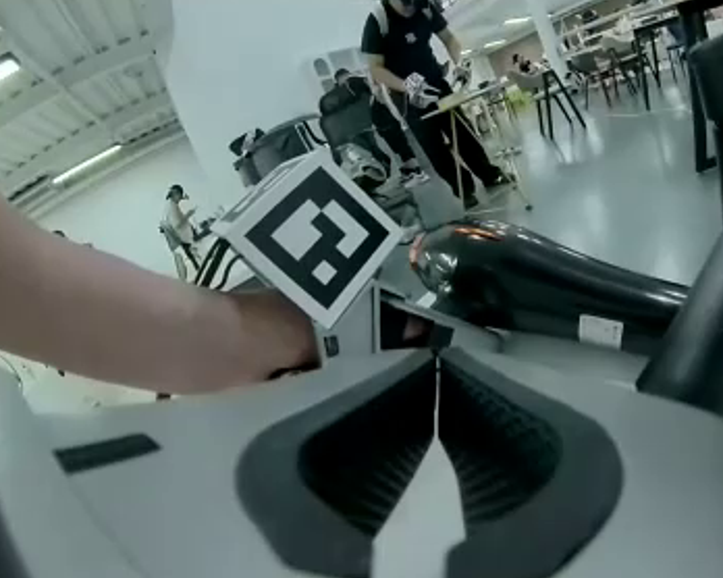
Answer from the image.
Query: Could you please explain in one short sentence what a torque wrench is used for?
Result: A torque wrench is used to tighten a bolt or nut to a specific torque.
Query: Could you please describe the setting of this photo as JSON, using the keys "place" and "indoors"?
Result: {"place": "large open room with tables and chairs", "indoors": true}
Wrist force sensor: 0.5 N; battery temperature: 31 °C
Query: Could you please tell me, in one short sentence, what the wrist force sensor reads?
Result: The wrist force sensor reads 0.5 N.
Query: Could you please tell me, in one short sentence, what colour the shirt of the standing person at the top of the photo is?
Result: The standing person's shirt is black.
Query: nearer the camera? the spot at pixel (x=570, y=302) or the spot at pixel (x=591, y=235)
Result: Closer: the spot at pixel (x=570, y=302)
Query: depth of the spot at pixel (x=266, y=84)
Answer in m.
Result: The camera is 2.933 metres from the spot at pixel (x=266, y=84).
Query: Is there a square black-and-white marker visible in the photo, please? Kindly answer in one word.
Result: Yes
